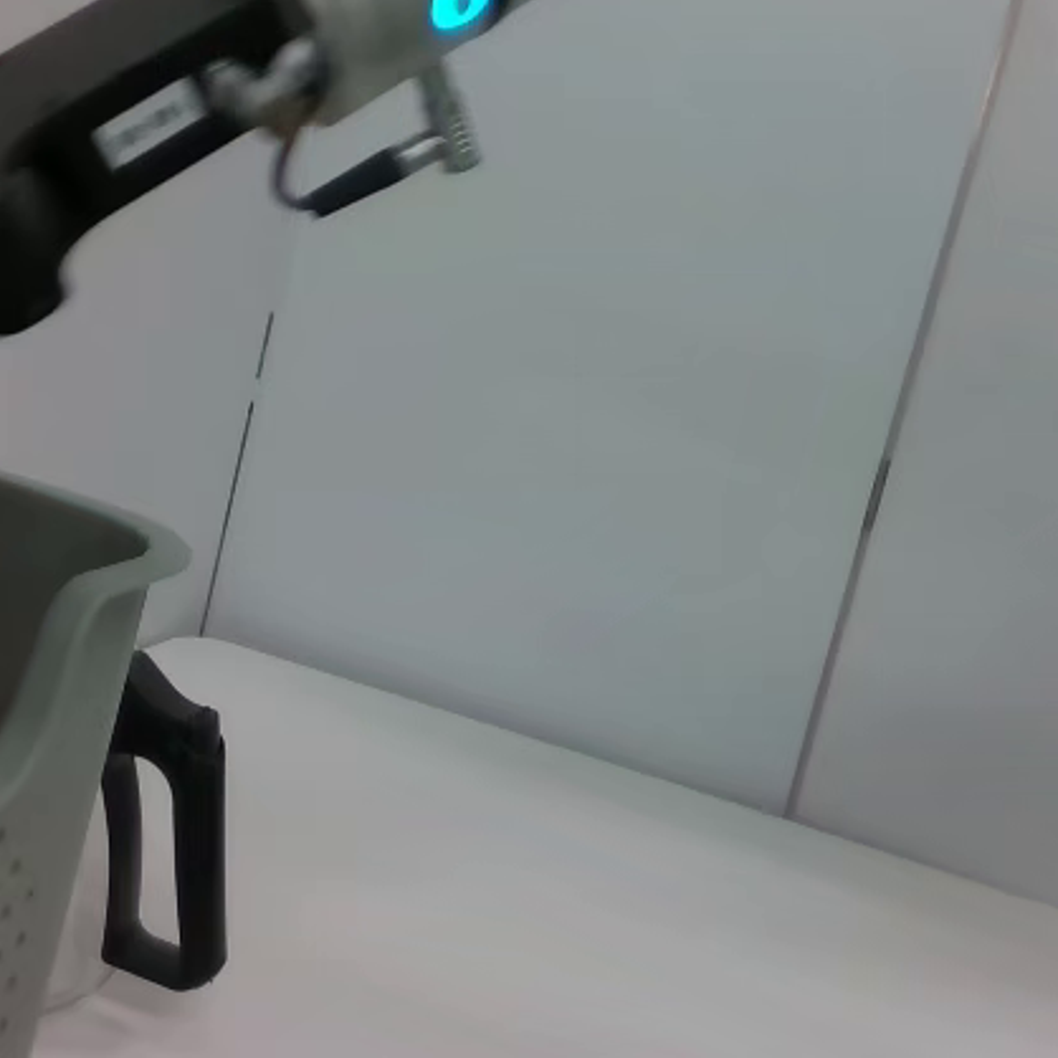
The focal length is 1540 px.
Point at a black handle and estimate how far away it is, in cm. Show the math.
Location: (160, 727)
Edge pixels: (162, 674), (166, 985)
Span in pixels = √((166 − 162)² + (985 − 674)²) = 311 px
Actual span ≈ 10.4 cm
Distance from the camera = focal length × actual span ÷ span in pixels = 1540 × 10.4 ÷ 311 = 51.5 cm
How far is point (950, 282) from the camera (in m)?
0.880
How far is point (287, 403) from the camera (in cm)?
99.5
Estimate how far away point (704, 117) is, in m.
0.914
